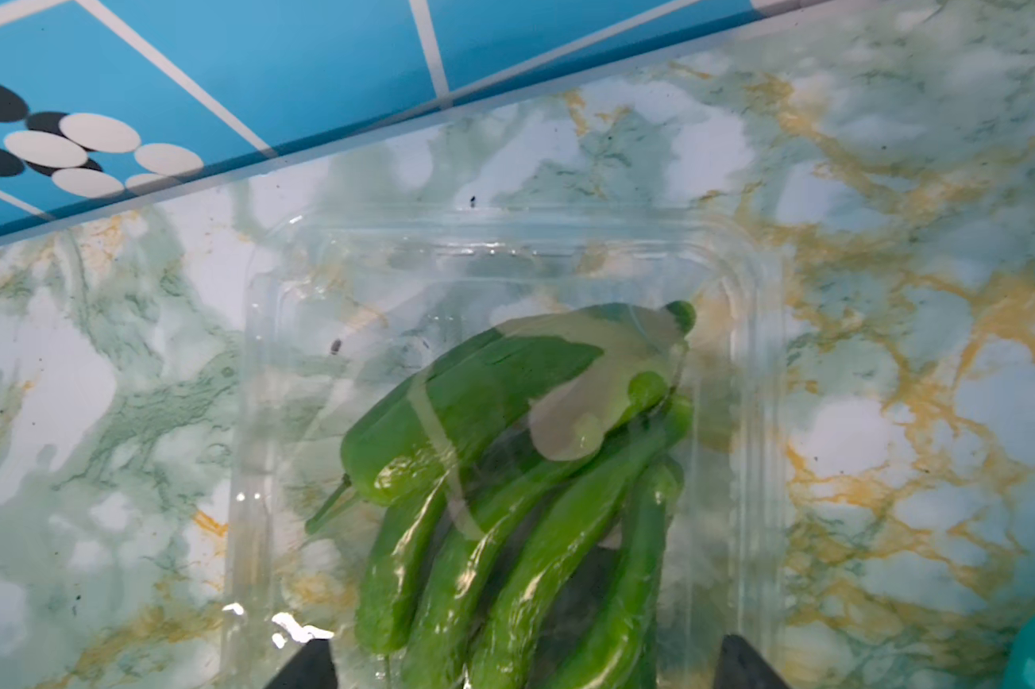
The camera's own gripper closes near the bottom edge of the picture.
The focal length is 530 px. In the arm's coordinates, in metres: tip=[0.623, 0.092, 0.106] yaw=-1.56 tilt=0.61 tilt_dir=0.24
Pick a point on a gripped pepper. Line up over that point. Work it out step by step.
Gripped pepper: at (388, 594)
Going straight down, the gripper lands at: (537, 594)
Error right in the image ≈ -0.043 m
Error up in the image ≈ -0.003 m
Image right, in the arm's axes = (cos(yaw), sin(yaw)) = (cos(-1.56), sin(-1.56)) = (0.011, -1.000)
Image up, in the arm's axes = (-sin(yaw), cos(yaw)) = (1.000, 0.011)
Move = error right × image right + error up × image up = -0.043 × (0.011, -1.000) + (-0.003) × (1.000, 0.011) = (-0.003, 0.043) m
New position = tip + move = (0.623, 0.092) + (-0.003, 0.043) = (0.620, 0.135) m
Length of the move = √((-0.003)² + 0.043²) = 0.043 m
Lined up to begin with (within 0.02 m)? 0.043 ≥ 0.02, so no
